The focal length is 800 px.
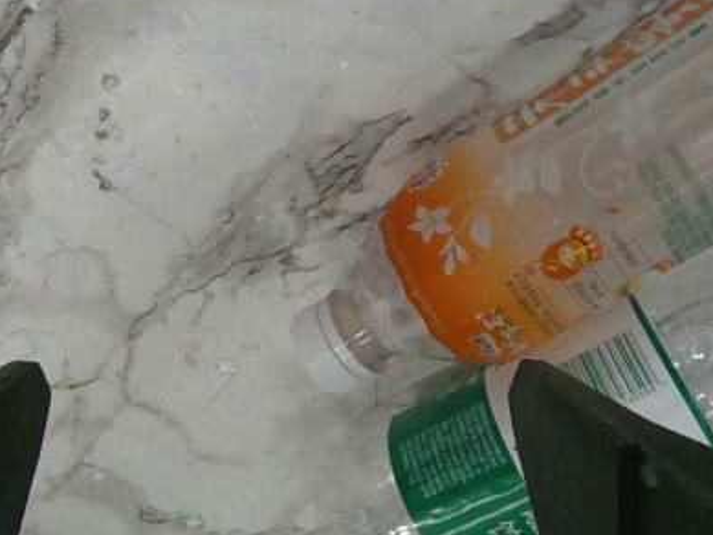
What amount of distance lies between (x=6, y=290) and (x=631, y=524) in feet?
0.874

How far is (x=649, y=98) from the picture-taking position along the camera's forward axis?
0.200 m

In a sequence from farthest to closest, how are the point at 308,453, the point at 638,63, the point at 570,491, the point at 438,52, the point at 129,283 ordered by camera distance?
the point at 308,453 → the point at 129,283 → the point at 438,52 → the point at 638,63 → the point at 570,491

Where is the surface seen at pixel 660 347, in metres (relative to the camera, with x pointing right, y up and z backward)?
(0.087, -0.023, -0.232)

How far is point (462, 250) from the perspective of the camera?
0.698 ft

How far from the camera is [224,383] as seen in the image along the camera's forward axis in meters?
0.309

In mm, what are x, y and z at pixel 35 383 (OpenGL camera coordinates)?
(-59, -21, -143)

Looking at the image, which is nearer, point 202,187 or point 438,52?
point 438,52

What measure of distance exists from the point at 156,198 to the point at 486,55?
12.3cm

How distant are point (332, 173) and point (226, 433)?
118 mm

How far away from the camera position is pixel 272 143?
0.270m

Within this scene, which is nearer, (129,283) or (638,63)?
(638,63)

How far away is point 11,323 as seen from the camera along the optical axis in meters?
0.308

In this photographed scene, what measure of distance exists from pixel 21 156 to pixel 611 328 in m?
0.209

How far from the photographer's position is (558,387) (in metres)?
0.129

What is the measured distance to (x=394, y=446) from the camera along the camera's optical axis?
0.263 m

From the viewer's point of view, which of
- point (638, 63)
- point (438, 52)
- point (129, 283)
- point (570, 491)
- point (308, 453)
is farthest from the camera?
point (308, 453)

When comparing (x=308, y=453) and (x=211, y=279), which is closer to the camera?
(x=211, y=279)

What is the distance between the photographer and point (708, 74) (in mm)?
195

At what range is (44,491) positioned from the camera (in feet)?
1.112

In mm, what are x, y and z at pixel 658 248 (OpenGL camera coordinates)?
(79, 5, -212)

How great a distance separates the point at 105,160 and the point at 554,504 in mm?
207

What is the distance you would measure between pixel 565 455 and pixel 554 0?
0.167 meters
